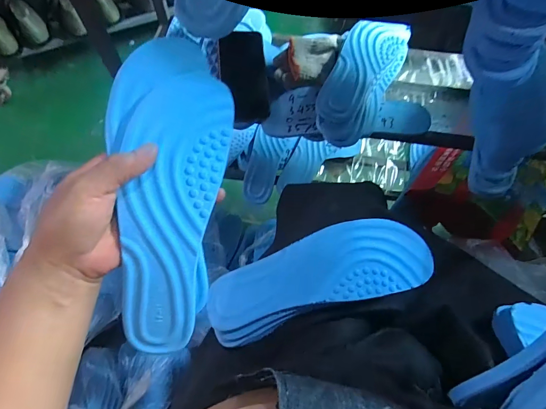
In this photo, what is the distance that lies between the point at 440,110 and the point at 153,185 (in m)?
0.468

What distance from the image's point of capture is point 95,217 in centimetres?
24.9

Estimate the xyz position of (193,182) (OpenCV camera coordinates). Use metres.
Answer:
(-0.067, -0.018, 0.279)

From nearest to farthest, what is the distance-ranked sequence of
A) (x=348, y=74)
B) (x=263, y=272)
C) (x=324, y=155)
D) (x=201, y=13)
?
1. (x=201, y=13)
2. (x=263, y=272)
3. (x=348, y=74)
4. (x=324, y=155)

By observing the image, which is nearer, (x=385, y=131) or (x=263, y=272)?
(x=263, y=272)

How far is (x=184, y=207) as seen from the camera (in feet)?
0.910

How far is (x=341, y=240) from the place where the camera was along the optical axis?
0.363 meters

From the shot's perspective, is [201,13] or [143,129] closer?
[143,129]

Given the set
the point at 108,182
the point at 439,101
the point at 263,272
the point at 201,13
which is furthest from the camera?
the point at 439,101

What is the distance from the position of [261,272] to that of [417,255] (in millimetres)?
174

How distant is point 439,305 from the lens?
0.440 m

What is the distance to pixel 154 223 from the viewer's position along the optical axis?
0.893 feet

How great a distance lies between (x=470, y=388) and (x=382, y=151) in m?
0.549

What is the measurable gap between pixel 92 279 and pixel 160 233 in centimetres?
6.5

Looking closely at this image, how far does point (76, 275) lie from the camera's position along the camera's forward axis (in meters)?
0.257

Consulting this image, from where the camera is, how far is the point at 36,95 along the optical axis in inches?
44.05

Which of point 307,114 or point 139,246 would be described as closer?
point 139,246

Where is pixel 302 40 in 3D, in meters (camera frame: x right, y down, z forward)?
(0.046, -0.255, 0.511)

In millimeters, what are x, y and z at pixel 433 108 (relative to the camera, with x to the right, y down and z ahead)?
(257, -155, 528)

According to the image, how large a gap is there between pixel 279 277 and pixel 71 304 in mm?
201

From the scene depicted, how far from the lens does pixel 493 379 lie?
0.251 m

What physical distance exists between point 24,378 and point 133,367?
0.416m

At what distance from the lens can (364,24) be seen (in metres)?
0.530
